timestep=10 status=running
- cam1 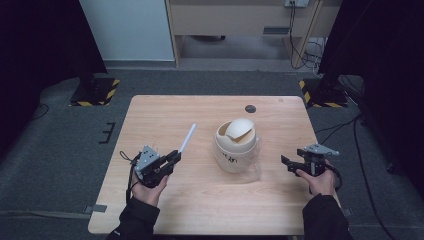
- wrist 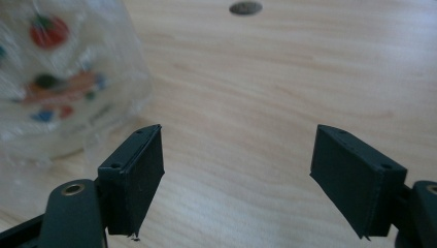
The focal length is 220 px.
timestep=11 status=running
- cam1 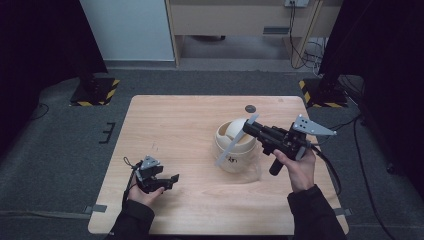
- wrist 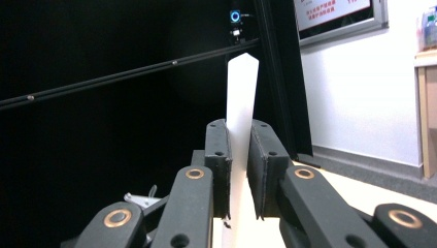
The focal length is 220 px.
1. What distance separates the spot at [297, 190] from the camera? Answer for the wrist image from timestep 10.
15.9 centimeters.
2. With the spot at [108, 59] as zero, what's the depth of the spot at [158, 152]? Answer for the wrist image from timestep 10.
-7.1 centimeters.
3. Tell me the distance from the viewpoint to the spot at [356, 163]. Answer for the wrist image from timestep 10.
7.2 centimeters.
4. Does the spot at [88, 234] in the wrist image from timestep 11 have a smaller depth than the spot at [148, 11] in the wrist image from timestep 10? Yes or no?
Yes.
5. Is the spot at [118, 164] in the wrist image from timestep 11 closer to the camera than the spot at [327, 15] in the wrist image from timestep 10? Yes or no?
No.
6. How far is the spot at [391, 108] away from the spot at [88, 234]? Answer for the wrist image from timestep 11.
166.8 centimeters.
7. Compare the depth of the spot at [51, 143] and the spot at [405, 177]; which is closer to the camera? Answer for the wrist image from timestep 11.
The spot at [51, 143].
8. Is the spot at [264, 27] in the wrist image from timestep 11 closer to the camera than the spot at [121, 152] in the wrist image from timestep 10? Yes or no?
No.
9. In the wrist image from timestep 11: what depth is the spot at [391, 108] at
132.7 centimeters.
